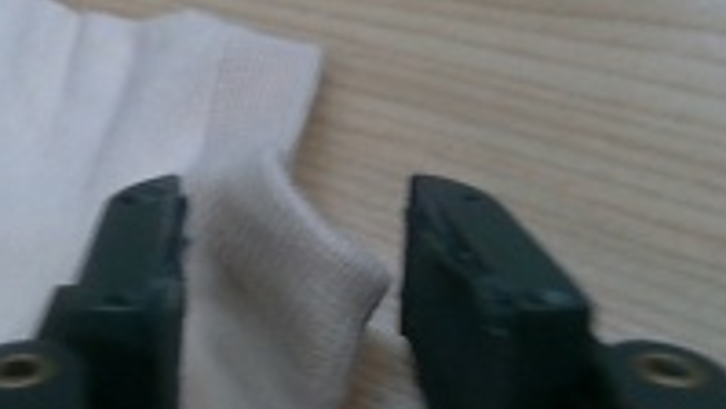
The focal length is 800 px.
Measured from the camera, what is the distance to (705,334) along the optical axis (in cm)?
11.6

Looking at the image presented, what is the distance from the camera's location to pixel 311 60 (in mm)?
142

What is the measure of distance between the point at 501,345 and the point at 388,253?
0.045 metres

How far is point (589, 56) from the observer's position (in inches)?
5.47

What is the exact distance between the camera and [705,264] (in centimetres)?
12.1

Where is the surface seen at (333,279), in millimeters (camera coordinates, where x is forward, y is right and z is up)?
(96, -4, -9)

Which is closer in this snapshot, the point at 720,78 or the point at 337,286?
the point at 337,286

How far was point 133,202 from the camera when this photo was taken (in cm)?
9.1

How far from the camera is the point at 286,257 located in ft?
0.323

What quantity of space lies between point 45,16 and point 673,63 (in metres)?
0.117

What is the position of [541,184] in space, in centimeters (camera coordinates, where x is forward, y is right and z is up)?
(12.8, 2.7, 0.3)

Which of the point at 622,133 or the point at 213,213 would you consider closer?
the point at 213,213

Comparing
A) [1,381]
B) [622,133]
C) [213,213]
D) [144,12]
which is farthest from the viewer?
[144,12]

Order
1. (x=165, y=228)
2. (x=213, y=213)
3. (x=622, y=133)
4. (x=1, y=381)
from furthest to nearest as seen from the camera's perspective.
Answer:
(x=622, y=133), (x=213, y=213), (x=165, y=228), (x=1, y=381)

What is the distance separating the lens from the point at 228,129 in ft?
0.406

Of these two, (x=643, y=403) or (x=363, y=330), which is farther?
(x=363, y=330)

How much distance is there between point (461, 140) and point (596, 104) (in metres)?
0.022

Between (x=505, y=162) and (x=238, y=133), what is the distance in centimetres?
4.2

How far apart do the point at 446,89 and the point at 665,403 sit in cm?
7.9

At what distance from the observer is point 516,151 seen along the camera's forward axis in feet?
0.432

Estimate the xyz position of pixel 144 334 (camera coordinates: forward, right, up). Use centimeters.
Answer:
(6.9, -2.0, -1.2)

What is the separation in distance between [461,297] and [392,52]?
7.3 cm

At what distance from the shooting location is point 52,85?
0.481ft
